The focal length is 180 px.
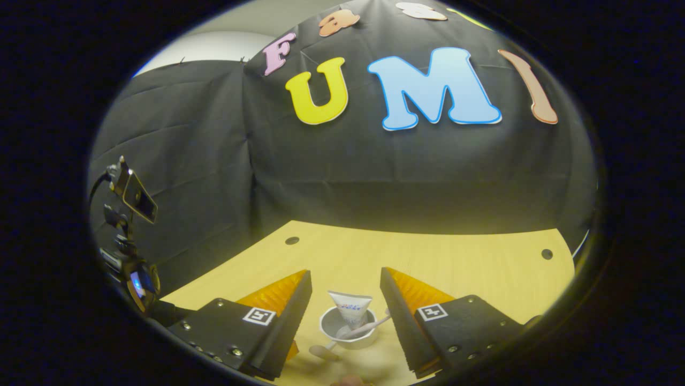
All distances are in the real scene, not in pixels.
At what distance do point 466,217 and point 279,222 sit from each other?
889mm

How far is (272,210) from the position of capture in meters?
0.912

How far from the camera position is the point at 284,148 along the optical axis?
0.767 meters

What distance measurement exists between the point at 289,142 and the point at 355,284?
70.7cm

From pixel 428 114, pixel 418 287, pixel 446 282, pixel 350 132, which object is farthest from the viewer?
pixel 350 132

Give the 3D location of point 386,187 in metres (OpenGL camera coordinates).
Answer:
(0.149, 0.039, -0.572)

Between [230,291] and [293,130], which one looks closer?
[230,291]

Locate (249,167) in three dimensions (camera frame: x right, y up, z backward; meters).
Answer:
(-0.528, 0.197, -0.866)

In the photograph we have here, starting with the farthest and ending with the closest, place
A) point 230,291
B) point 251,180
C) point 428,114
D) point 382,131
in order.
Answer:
point 251,180 → point 382,131 → point 428,114 → point 230,291

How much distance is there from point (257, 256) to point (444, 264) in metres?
0.562

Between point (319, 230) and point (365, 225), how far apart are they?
0.182 m

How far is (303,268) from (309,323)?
177 millimetres

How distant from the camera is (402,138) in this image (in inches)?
18.94

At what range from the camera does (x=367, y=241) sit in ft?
1.708

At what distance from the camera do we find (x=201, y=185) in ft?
2.126

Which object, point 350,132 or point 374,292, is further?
point 350,132

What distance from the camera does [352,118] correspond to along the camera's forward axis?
0.560 metres

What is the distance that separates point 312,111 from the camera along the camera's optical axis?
2.091 feet

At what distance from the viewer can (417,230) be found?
0.551m

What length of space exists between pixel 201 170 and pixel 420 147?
37.19 inches

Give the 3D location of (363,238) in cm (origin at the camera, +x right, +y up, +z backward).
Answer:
(6.9, -14.7, -54.4)

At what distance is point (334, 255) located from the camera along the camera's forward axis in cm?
47.6

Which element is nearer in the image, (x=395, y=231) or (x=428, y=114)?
(x=428, y=114)
